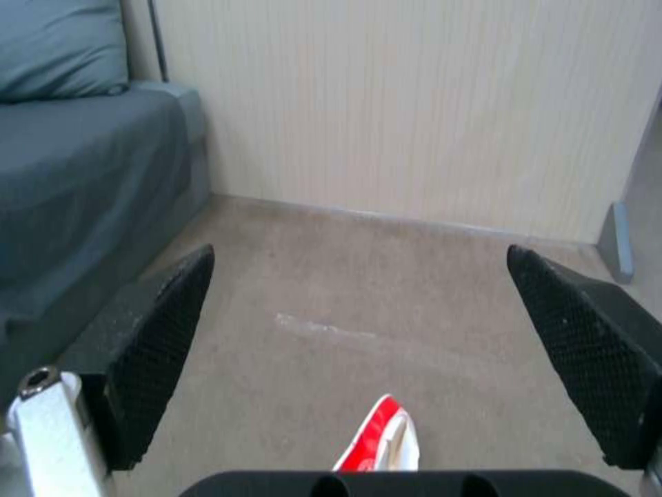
(1) Tell me the distance between the camera and the spot at pixel (233, 86).
Solution: 1.030 m
(2) Which is farther away in this picture, the spot at pixel (402, 250) or the wrapper at pixel (383, 441)?
Solution: the spot at pixel (402, 250)
(3) So which is further, the spot at pixel (349, 219) or the spot at pixel (388, 444)?
Solution: the spot at pixel (349, 219)
